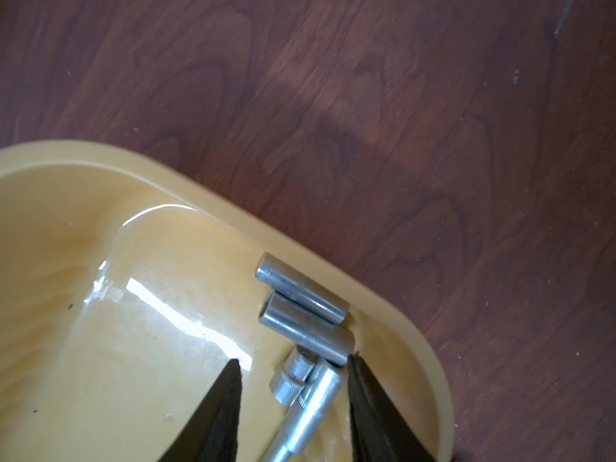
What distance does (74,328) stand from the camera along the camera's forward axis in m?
0.128

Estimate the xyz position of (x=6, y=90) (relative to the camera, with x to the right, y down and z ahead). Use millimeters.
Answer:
(-137, -59, 112)

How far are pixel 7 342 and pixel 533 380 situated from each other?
0.275 metres

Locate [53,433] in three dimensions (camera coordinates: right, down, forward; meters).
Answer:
(-0.137, 0.102, 0.136)

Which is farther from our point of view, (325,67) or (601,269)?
(601,269)

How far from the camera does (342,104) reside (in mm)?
128

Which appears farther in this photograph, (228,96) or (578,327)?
(578,327)

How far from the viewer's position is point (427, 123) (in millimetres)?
134

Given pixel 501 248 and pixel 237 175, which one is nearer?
pixel 237 175

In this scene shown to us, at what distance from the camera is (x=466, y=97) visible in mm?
134

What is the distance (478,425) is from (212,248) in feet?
0.618

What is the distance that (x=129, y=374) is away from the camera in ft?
0.443

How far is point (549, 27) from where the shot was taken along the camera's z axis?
13.2cm

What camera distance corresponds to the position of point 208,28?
0.383 feet

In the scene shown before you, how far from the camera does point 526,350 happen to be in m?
0.160

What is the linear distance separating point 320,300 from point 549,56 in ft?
0.534

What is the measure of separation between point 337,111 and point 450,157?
0.063m

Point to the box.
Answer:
[61, 151]
